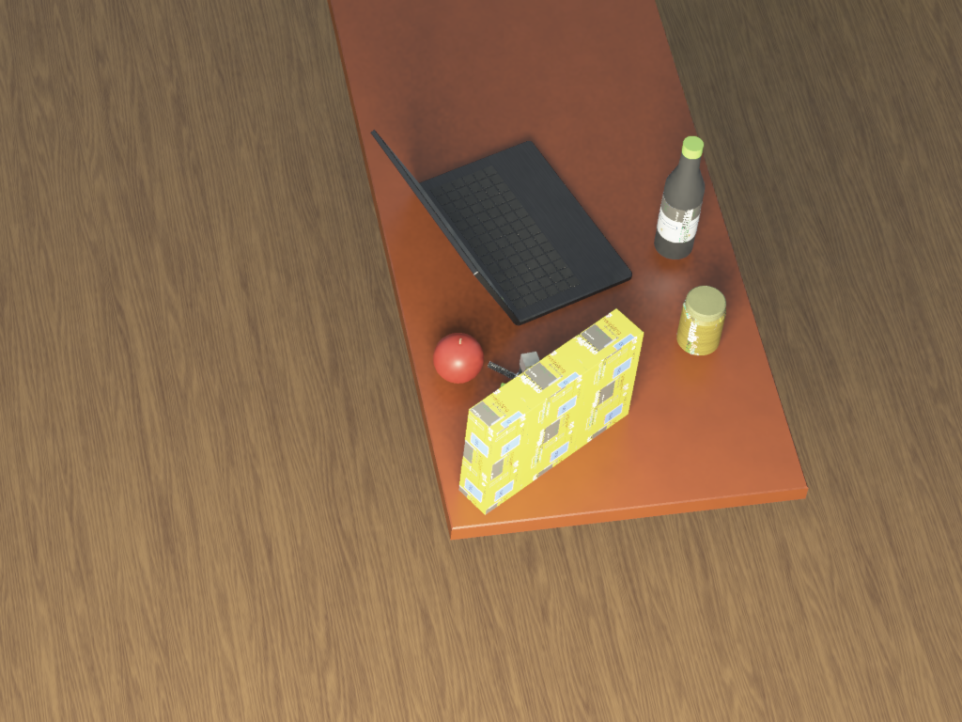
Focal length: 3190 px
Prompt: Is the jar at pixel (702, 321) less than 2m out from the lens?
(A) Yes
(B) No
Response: B

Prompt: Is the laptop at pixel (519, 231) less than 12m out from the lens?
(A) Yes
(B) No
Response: A

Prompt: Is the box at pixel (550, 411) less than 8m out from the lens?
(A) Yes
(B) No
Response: A

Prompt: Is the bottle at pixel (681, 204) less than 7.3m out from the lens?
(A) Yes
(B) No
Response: A

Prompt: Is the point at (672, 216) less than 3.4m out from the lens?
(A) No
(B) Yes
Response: A

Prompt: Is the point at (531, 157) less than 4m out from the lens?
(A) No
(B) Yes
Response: A

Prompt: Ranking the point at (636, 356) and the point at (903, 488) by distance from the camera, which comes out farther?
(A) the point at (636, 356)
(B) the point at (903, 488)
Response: B

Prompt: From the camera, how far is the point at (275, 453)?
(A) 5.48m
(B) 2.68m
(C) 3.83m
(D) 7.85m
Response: A

